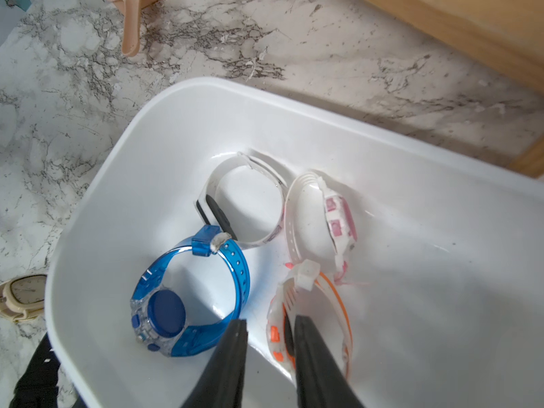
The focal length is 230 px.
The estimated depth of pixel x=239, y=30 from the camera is 0.232 meters.
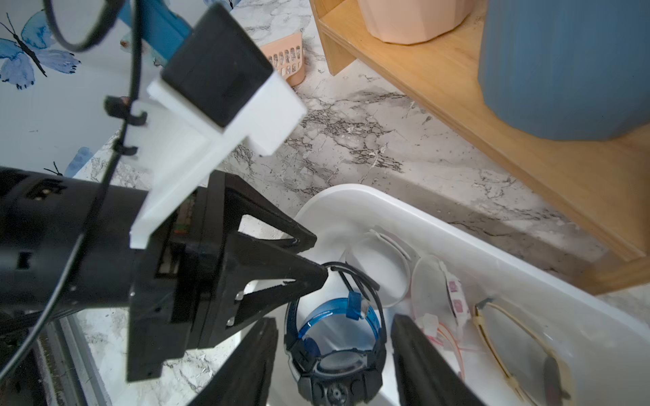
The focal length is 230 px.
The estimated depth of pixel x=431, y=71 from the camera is 0.205 meters.
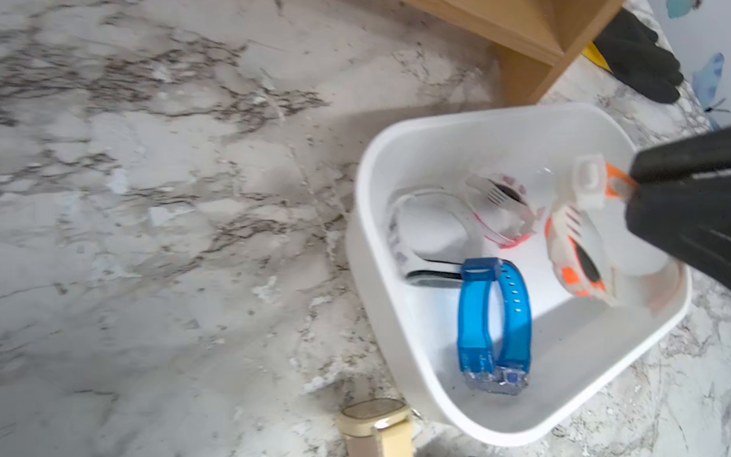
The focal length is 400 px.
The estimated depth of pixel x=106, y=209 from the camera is 0.217 meters.
